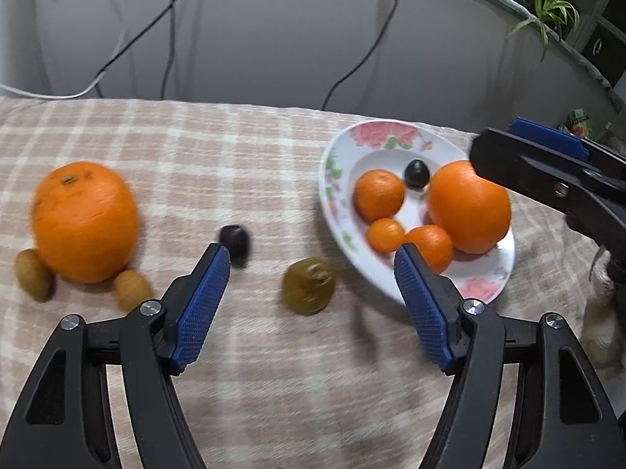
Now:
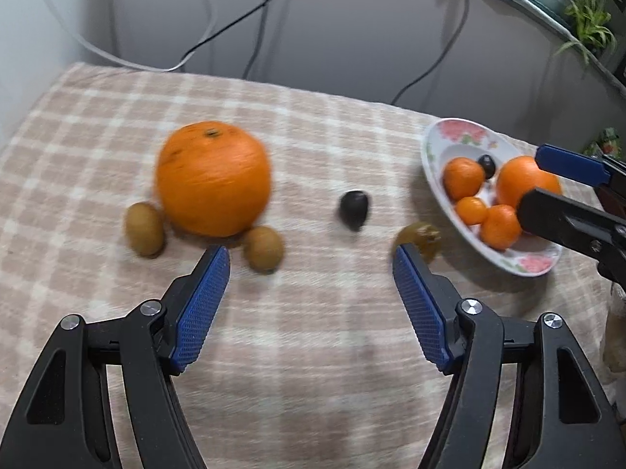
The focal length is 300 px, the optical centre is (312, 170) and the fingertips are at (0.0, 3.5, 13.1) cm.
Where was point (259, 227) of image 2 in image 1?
[126, 271]
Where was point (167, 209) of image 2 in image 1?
[42, 257]
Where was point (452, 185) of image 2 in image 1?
[363, 206]
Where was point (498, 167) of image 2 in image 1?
[431, 175]
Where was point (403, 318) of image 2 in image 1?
[294, 367]
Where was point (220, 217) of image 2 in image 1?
[82, 266]
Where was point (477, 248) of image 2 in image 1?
[380, 284]
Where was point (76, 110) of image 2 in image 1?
out of view
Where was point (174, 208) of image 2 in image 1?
[45, 257]
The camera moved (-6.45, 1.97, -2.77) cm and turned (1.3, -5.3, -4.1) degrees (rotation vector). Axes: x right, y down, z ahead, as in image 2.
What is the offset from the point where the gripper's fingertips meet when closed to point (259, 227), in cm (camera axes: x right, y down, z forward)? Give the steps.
Match in image 1: (126, 271)
Lens distortion: too large to triangulate
Depth by eye ~ 17.3 cm
Right of the camera = (x - centre x) * depth / focal length = (259 - 312) * 17.3 / 300 = -3.1 cm
Down from the camera = (y - centre y) * depth / focal length = (227 - 170) * 17.3 / 300 = 3.3 cm
From the fingertips = (right, down, depth) - fingertips = (-3.1, 3.3, 17.3) - (0.0, 3.5, 13.1) = (-3.1, -0.2, 4.2) cm
Between the fingers? no
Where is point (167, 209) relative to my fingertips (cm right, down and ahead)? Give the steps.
Match in image 1: (42, 257)
Lens distortion: too large to triangulate
Depth by eye ~ 15.1 cm
Right of the camera ~ -8.0 cm
Down from the camera ~ 2.2 cm
From the fingertips = (right, down, depth) - fingertips = (-8.0, 2.2, 15.1) - (0.0, 3.5, 13.1) = (-8.0, -1.3, 2.0) cm
Between the fingers? no
